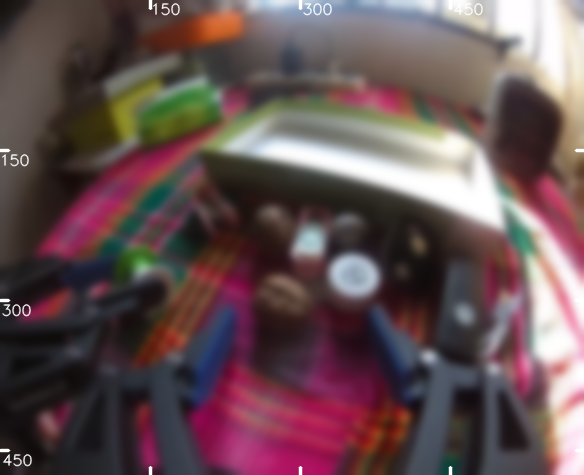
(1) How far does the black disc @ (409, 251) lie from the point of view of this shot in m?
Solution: 0.124 m
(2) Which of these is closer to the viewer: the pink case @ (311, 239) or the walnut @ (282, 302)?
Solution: the walnut
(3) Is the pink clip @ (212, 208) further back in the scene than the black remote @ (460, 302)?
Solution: yes
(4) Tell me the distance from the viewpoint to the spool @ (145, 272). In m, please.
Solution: 0.115 m
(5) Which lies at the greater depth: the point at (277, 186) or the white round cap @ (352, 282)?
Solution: the point at (277, 186)
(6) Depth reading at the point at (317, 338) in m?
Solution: 0.116 m
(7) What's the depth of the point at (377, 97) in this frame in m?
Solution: 0.385 m
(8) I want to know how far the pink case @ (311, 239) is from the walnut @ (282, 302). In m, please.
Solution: 0.041 m
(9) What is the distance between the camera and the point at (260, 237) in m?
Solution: 0.142 m
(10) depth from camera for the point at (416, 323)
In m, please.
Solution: 0.115 m
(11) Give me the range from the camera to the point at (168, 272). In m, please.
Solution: 0.121 m
